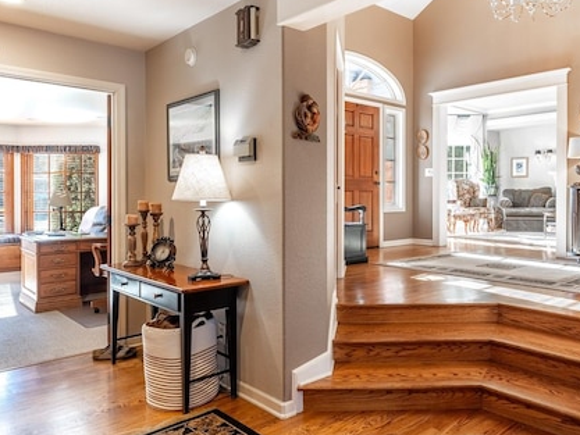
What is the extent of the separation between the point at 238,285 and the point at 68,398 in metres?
1.30

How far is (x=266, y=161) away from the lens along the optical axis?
2.71 metres

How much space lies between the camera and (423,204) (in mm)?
6979

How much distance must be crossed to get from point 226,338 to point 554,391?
76.6 inches

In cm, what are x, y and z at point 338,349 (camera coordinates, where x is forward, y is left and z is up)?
(304, -31, -87)

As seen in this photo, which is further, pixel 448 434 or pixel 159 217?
pixel 159 217

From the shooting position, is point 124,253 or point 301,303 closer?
point 301,303

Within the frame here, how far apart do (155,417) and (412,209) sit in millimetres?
5389

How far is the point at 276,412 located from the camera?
2.67 m

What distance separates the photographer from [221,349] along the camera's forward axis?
3136 mm

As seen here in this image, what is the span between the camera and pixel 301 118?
265 cm

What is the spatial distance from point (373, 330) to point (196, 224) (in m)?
1.46

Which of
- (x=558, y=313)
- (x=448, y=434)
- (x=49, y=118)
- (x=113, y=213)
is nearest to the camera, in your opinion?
(x=448, y=434)

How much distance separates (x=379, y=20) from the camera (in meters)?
6.36

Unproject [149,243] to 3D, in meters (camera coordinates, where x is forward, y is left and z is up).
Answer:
(3.68, 1.19, -0.22)

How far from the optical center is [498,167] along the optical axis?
12.7 meters

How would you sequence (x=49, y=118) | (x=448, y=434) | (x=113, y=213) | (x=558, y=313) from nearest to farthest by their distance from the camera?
(x=448, y=434) → (x=558, y=313) → (x=113, y=213) → (x=49, y=118)

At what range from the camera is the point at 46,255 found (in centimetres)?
479

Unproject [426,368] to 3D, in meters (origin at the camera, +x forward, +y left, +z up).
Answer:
(3.00, -0.85, -0.96)

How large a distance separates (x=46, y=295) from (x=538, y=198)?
410 inches

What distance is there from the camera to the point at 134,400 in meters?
2.76

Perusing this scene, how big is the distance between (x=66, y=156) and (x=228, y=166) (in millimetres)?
6248

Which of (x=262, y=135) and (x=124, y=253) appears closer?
(x=262, y=135)
